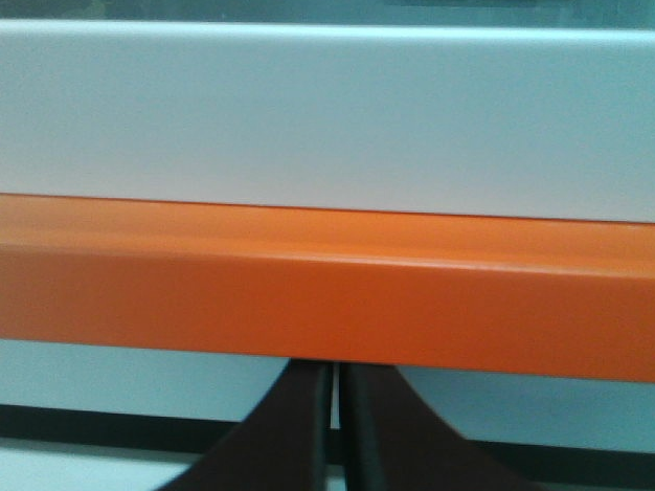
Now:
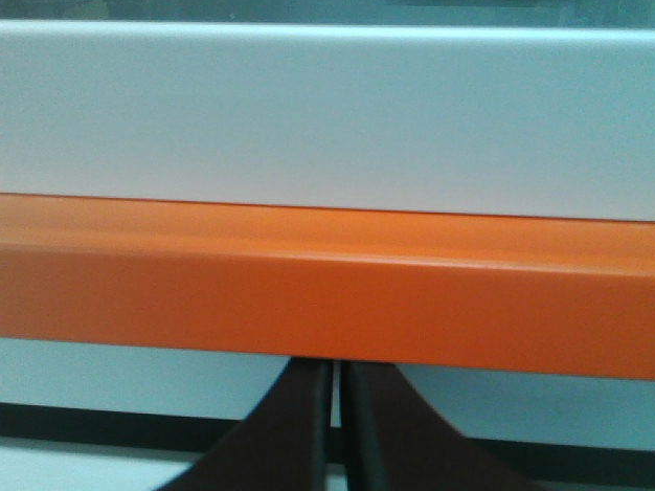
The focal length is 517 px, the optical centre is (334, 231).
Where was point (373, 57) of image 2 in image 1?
[363, 55]
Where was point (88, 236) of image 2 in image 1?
[76, 235]
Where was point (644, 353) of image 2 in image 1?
[636, 355]
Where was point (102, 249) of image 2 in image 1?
[89, 249]
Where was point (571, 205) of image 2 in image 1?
[565, 205]
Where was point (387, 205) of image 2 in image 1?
[379, 205]
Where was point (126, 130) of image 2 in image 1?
[115, 129]
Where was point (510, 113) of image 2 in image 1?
[502, 112]
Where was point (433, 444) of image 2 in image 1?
on the gripper
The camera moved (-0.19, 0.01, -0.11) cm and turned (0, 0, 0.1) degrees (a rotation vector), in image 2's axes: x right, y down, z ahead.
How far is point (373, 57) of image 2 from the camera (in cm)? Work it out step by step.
In image 1: (363, 55)
Lens distortion: small
Without the rotation = (363, 55) rotated by (0, 0, -0.1) degrees = (363, 55)
Shift in x = 363 − 373 = -10 px
Pixels from centre = 363 − 334 = 29 px
Depth = (focal length × move right − pixels from centre × move ahead) ÷ shift = (517 × (-0.19) − 29 × (-0.11)) ÷ (-10) = (-98.23 − (-3.19)) ÷ (-10) = -95.04 ÷ (-10) = 9.5 cm
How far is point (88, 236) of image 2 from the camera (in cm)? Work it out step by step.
In image 1: (76, 235)
Lens distortion: small
Without the rotation = (76, 235) rotated by (0, 0, -0.1) degrees = (76, 235)
Shift in x = 76 − 88 = -12 px
Pixels from centre = 76 − 334 = -258 px
Depth = (focal length × move right − pixels from centre × move ahead) ÷ shift = (517 × (-0.19) − (-258) × (-0.11)) ÷ (-12) = (-98.23 − 28.38) ÷ (-12) = -126.61 ÷ (-12) = 10.6 cm
